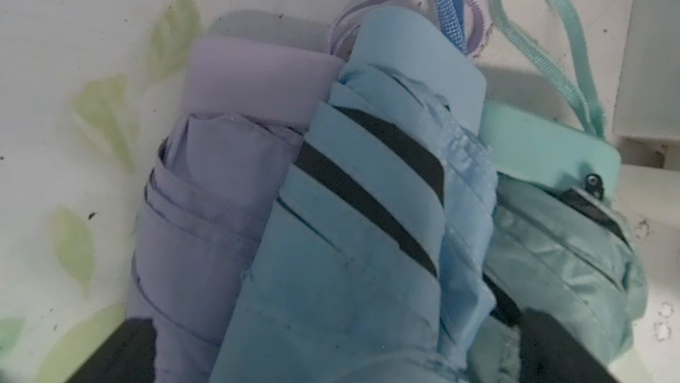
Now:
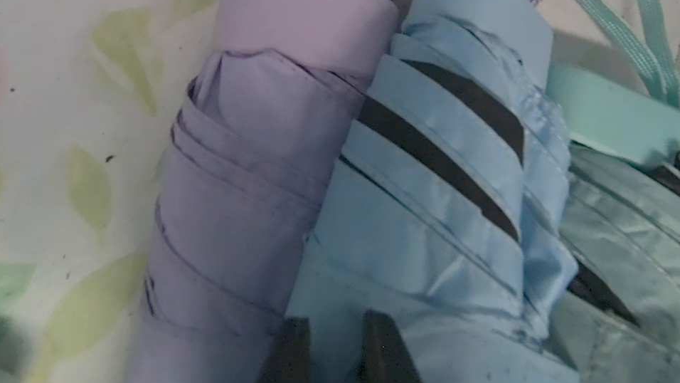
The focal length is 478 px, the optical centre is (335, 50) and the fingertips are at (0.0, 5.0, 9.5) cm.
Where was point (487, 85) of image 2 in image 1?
[409, 128]
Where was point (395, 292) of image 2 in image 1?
[321, 329]
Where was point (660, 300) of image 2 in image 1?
[564, 316]
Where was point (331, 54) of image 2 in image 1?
[285, 110]
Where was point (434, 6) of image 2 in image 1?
[366, 58]
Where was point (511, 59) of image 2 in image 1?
[437, 104]
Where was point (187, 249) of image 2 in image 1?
[159, 298]
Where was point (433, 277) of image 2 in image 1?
[354, 312]
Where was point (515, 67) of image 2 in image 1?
[442, 112]
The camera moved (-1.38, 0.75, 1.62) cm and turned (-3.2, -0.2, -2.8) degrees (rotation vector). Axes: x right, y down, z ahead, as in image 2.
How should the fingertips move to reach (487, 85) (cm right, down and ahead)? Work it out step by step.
Same point in image 1: (409, 128)
Lens distortion: small
Without the rotation = (409, 128) rotated by (3.2, 0.2, 2.8) degrees = (407, 104)
Disparity in x = 407 - 487 = -80 px
Pixels from centre = 407 - 335 = 72 px
Depth = (focal length * move right - pixels from centre * move ahead) / disparity = (478 * (-1.38) - 72 * 1.62) / (-80) = (-659.64 - 116.64) / (-80) = -776.28 / (-80) = 9.7 cm
Right of the camera = (x - centre x) * depth / focal length = (487 - 335) * 9.7 / 478 = 3.1 cm
Down from the camera = (y - centre y) * depth / focal length = (85 - 50) * 9.7 / 478 = 0.7 cm
Offset = (right, down, depth) - fingertips = (3.1, 0.7, 9.7) - (0.0, 5.0, 9.5) = (3.1, -4.3, 0.2) cm
Between the fingers? no
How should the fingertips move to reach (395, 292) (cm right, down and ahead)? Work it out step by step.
Same point in image 1: (321, 329)
Lens distortion: small
Without the rotation = (321, 329) rotated by (3.2, 0.2, 2.8) degrees = (311, 293)
Disparity in x = 311 - 395 = -84 px
Pixels from centre = 311 - 335 = -24 px
Depth = (focal length * move right - pixels from centre * move ahead) / disparity = (478 * (-1.38) - (-24) * 1.62) / (-84) = (-659.64 - (-38.88)) / (-84) = -620.76 / (-84) = 7.4 cm
Right of the camera ≈ 0.9 cm
Down from the camera ≈ 3.5 cm
Offset = (right, down, depth) - fingertips = (0.9, 3.5, 7.4) - (0.0, 5.0, 9.5) = (0.9, -1.5, -2.1) cm
Between the fingers? no
